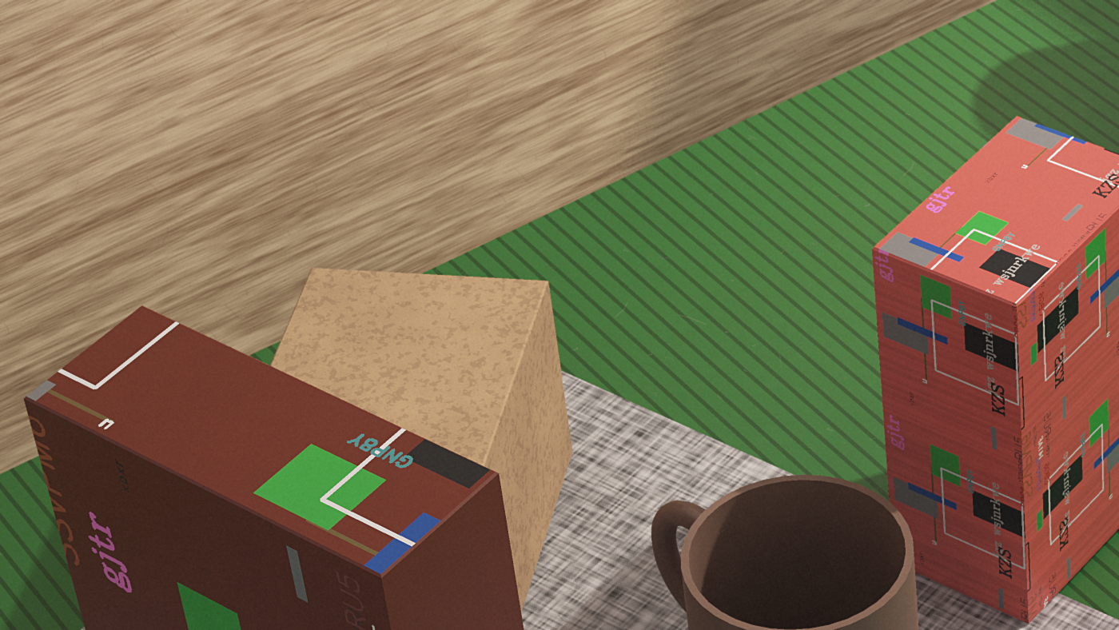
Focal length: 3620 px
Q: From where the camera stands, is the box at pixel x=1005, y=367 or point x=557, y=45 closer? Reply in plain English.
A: The box at pixel x=1005, y=367, it seems.
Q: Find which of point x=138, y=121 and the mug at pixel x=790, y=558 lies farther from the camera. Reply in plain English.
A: point x=138, y=121
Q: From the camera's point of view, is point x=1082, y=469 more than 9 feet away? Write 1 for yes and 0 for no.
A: 0
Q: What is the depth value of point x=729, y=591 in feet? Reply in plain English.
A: Approximately 4.6 feet.
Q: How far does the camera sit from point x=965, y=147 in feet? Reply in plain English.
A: Depth: 5.5 feet.
